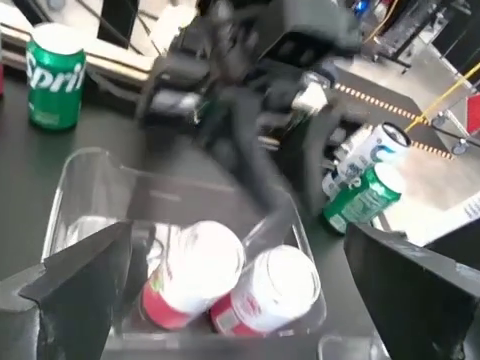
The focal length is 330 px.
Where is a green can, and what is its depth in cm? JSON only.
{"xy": [56, 56], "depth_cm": 35.9}
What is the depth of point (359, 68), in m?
3.58
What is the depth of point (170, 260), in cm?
27.3
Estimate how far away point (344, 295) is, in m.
0.47
